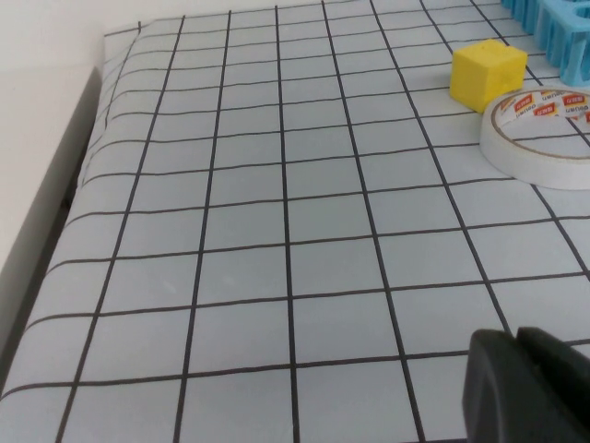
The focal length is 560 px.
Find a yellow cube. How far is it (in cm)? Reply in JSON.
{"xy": [489, 68], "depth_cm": 38.2}
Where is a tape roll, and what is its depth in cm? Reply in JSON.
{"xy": [548, 170], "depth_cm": 33.2}
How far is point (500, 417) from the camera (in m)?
0.081
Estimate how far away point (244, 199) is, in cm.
35.2
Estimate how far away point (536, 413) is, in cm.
8.0
